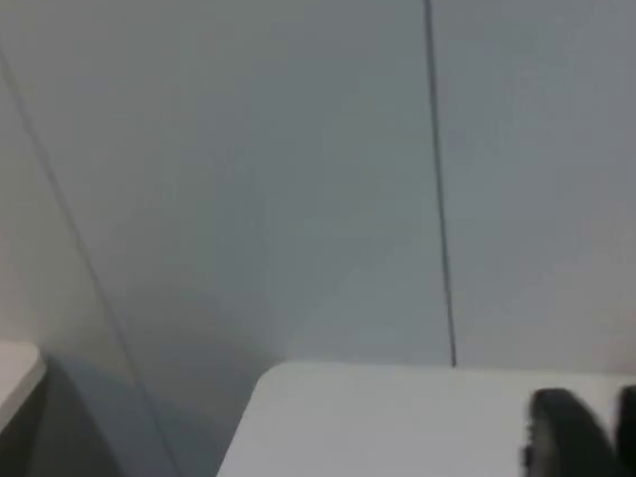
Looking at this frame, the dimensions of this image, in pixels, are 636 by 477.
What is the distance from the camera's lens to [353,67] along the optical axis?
550 mm

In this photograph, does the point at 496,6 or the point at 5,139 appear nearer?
the point at 496,6

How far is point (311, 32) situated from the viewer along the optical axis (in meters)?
0.543

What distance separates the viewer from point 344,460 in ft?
2.119

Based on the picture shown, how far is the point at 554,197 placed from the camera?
1.882ft

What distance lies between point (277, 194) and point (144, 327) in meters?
0.273

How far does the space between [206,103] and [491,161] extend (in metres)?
0.250

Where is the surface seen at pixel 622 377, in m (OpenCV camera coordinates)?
(0.297, 0.136, 0.669)

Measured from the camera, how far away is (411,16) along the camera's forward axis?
51.5 cm

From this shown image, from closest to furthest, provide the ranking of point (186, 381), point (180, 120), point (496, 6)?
point (496, 6), point (180, 120), point (186, 381)

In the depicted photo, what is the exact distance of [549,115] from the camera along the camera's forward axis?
0.534 meters

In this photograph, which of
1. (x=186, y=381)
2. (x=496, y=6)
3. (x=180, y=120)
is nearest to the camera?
(x=496, y=6)

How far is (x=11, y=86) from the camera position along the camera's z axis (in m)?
0.651

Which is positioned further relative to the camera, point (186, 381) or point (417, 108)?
point (186, 381)

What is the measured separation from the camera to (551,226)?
1.936 ft

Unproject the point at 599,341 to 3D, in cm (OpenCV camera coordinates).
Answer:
(26.7, 9.8, 65.1)

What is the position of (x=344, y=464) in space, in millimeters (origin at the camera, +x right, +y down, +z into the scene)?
(25, 212, 642)

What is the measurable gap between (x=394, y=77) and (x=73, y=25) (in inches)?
10.98

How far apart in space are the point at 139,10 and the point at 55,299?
0.391 metres

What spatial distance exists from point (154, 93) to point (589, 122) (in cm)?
36.5

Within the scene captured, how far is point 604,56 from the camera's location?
0.499 meters

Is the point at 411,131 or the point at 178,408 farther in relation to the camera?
the point at 178,408

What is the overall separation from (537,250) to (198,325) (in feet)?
1.253
